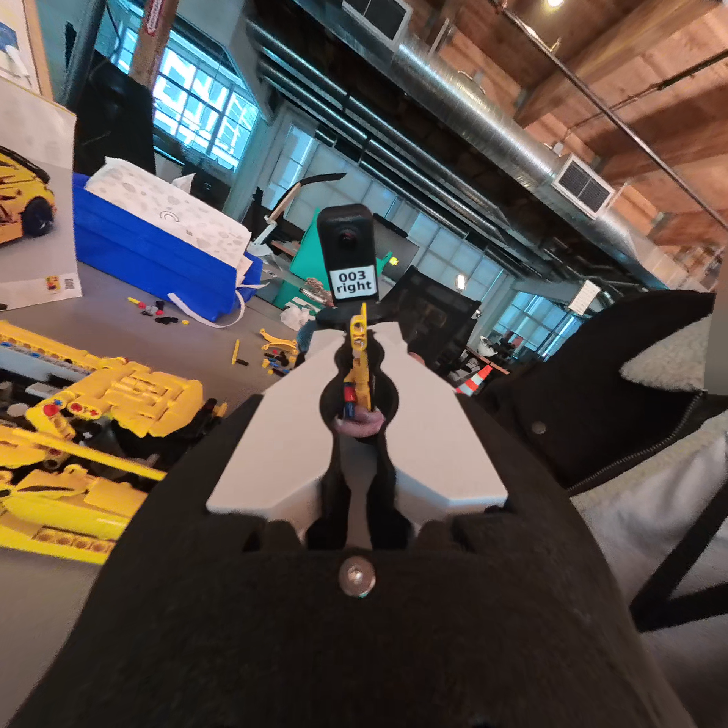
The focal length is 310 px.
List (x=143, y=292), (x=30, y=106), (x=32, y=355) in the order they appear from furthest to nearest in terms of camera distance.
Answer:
(x=143, y=292) → (x=30, y=106) → (x=32, y=355)

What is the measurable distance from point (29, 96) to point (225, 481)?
432 millimetres

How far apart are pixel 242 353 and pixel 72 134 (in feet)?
0.973

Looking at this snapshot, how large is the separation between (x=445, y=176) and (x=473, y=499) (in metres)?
5.830

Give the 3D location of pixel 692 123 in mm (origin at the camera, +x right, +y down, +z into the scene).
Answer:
(3038, -2230, 2827)

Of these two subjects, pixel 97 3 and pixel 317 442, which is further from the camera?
pixel 97 3

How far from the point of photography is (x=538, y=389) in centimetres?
37.9

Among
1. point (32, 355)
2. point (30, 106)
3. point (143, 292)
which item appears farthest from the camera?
point (143, 292)

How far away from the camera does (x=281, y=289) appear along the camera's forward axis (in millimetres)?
986

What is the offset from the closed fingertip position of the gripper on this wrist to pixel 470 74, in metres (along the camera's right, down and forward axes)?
(1.183, -3.207, 3.246)

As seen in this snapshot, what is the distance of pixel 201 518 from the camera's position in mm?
62

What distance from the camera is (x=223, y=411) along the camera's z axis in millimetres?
254

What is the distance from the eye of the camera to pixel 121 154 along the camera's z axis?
1.166m

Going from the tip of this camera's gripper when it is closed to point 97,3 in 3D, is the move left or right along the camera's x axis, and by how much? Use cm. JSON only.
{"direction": "left", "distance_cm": 42.2}

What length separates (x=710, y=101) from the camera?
258.4 centimetres

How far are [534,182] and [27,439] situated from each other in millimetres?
4496

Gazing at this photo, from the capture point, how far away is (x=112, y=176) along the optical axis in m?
0.495

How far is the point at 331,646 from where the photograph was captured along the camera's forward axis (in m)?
0.042

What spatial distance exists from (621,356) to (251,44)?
21.507ft

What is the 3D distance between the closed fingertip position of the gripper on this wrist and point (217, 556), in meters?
0.112

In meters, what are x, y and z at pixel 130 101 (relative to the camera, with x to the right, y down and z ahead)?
(-0.892, -1.001, 1.166)

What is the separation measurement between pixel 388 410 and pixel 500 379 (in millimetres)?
381

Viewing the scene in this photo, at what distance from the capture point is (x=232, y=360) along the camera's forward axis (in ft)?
1.401

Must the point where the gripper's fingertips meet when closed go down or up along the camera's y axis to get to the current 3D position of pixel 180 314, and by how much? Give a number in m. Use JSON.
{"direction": "up", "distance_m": 0.061}

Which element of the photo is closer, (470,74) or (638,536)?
(638,536)

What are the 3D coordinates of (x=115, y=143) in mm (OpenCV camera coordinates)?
(-912, -807, 1119)

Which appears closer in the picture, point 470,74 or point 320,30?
point 470,74
